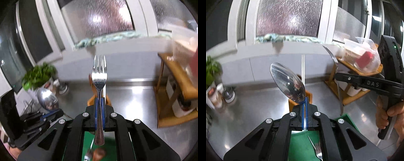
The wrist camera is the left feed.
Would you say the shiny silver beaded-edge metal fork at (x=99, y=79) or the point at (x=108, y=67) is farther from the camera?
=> point at (x=108, y=67)
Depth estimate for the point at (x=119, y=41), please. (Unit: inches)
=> 10.8
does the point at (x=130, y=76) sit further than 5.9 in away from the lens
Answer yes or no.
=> Yes
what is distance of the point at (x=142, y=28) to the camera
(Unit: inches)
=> 8.8
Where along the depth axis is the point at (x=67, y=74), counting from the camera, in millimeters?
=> 530
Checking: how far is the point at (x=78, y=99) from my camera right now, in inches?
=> 17.5
